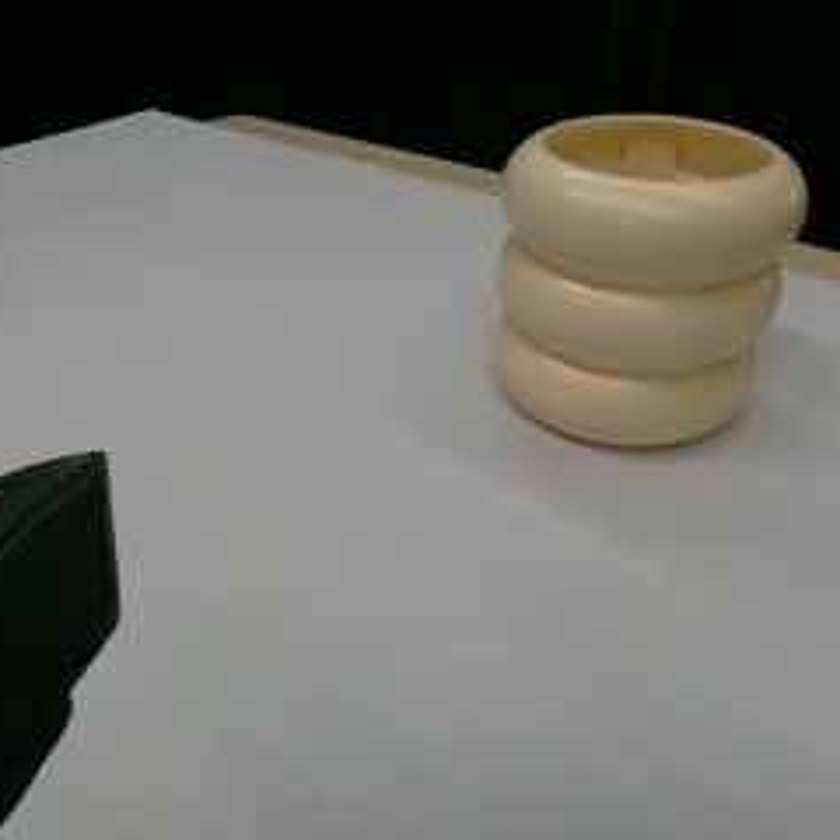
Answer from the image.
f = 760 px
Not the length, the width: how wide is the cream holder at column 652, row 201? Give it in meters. 0.095 meters
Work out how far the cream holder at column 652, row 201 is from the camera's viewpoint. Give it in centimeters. 23.2 centimeters
